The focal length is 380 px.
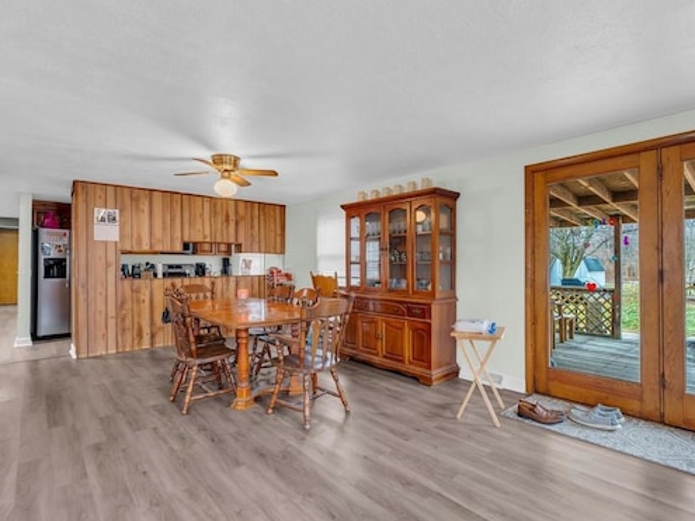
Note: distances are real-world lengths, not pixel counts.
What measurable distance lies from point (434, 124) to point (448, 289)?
1882 mm

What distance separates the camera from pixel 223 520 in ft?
6.17

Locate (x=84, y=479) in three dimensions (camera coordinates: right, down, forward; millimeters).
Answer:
(-1521, 1274, 2259)

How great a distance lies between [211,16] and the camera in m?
1.70

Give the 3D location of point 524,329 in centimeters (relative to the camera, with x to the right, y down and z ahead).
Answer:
(173, 67, 363)

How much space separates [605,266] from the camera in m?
3.25

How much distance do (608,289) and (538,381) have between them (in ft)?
3.47

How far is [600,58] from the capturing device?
2.01 meters

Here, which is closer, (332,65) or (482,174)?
(332,65)

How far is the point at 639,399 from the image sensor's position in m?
2.95

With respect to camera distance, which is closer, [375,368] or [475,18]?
[475,18]

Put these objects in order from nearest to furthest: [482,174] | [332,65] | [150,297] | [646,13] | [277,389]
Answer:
1. [646,13]
2. [332,65]
3. [277,389]
4. [482,174]
5. [150,297]

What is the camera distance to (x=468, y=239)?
13.6ft

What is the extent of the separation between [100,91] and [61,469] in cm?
236

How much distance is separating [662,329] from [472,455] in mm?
1835

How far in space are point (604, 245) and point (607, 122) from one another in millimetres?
1023

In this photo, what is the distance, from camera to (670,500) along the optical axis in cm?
195

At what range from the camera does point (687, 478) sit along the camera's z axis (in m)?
2.14

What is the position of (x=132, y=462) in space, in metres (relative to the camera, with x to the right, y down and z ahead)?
(-1.35, 1.27, 2.43)

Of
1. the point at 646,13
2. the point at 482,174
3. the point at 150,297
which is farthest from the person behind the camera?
the point at 150,297

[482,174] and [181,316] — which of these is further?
[482,174]

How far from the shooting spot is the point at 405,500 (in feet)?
6.54

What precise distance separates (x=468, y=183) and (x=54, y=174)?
497 cm
